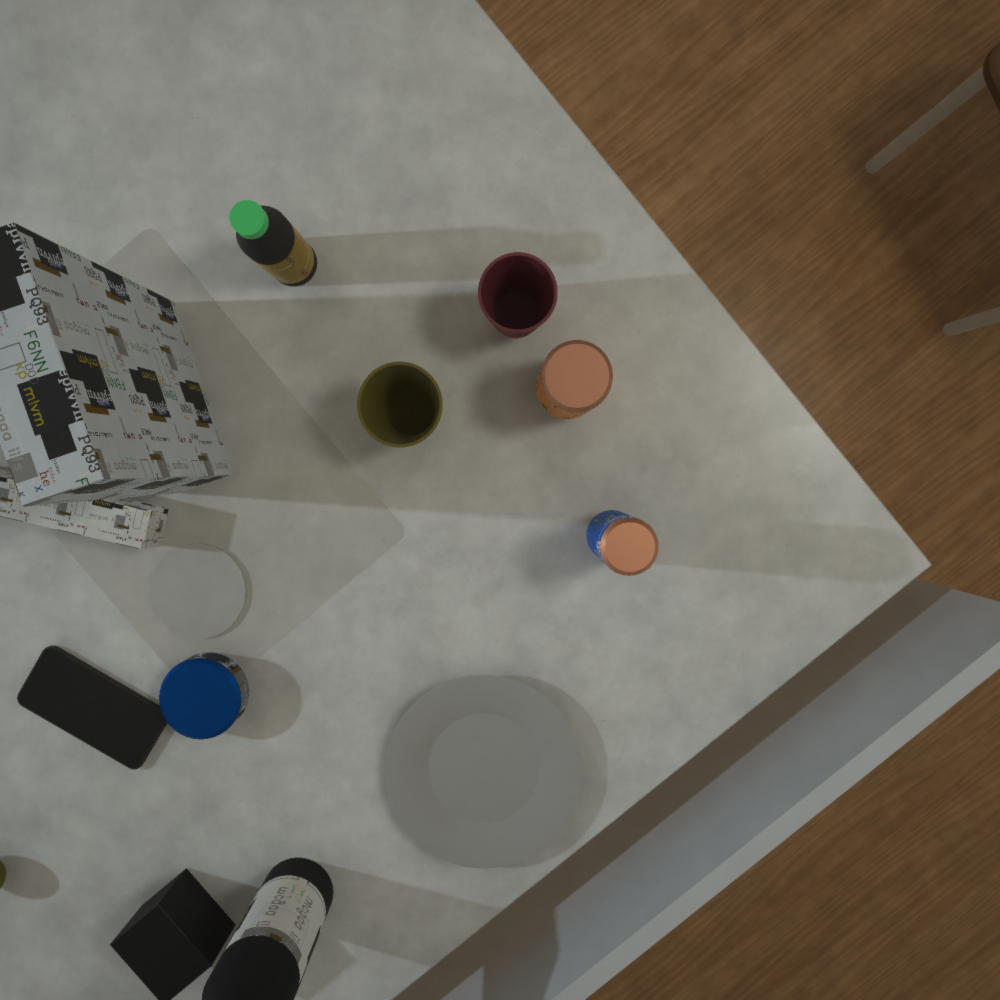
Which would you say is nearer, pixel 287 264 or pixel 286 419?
pixel 287 264

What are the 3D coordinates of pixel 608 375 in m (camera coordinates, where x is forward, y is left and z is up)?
(0.761, -0.098, 0.113)

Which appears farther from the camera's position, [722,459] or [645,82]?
[645,82]

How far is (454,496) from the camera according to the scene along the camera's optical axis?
88.8 centimetres

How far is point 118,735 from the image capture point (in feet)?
2.926

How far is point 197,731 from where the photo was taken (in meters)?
0.864

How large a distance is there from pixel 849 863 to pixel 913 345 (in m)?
1.126

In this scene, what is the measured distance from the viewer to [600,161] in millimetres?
873

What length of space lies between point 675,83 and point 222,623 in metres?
1.484

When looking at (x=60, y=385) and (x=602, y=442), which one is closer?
(x=60, y=385)

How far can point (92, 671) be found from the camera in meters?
0.889

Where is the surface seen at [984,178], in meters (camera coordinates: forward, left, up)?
(1.765, -1.019, 0.676)

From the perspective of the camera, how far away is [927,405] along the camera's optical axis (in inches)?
70.26

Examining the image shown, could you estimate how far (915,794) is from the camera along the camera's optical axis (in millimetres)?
1819

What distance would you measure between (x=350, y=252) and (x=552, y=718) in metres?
0.533

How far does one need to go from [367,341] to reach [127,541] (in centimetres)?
31.7

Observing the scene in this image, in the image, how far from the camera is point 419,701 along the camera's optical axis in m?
0.882

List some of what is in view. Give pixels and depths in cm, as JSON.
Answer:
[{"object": "phone", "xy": [92, 707], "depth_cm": 89.1}, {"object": "cup", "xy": [517, 293], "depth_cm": 87.5}]
